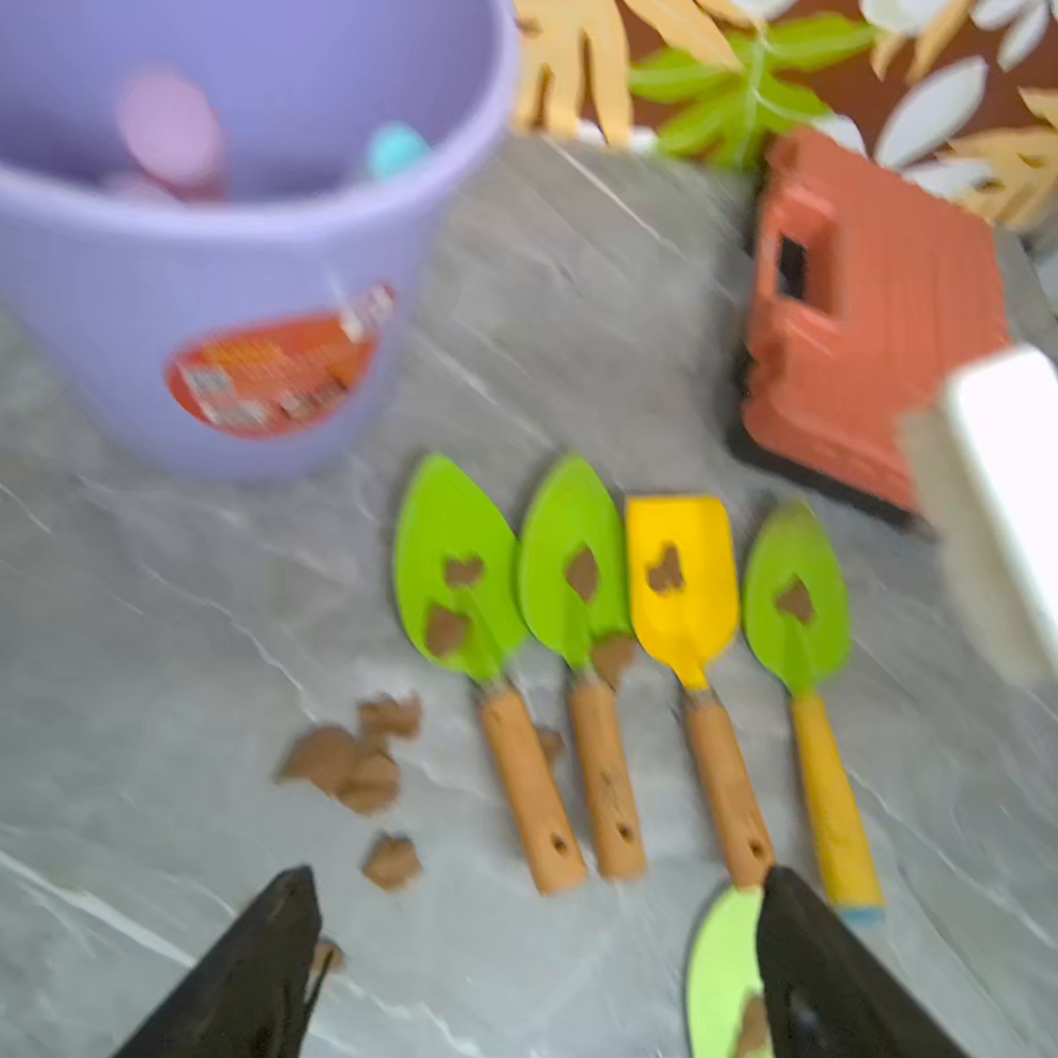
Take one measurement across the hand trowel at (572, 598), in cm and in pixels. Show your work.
Physical size ~ 16.9 cm
Edges: (563, 459), (588, 810)
Size in pixels = sqrt((588 - 563)**2 + (810 - 459)**2) = 352 px
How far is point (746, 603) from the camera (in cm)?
36.9
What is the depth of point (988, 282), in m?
0.473
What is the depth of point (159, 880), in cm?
24.9
